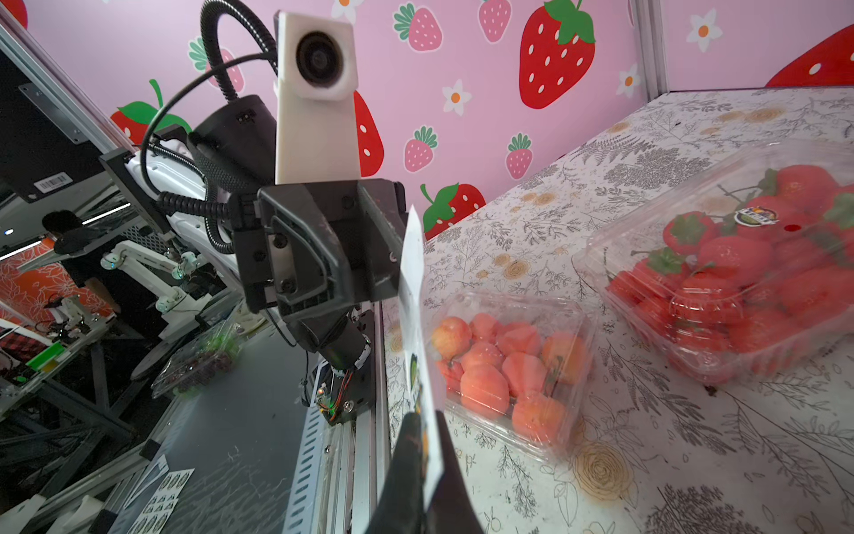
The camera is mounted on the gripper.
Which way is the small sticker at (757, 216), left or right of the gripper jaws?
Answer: Right
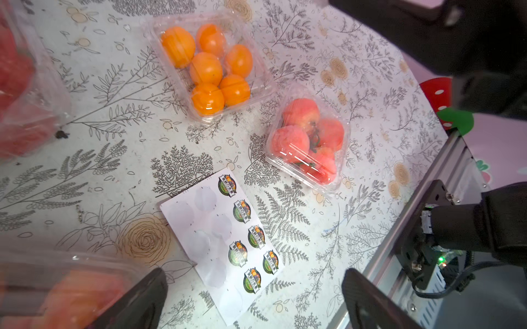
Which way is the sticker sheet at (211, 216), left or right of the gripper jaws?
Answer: Left
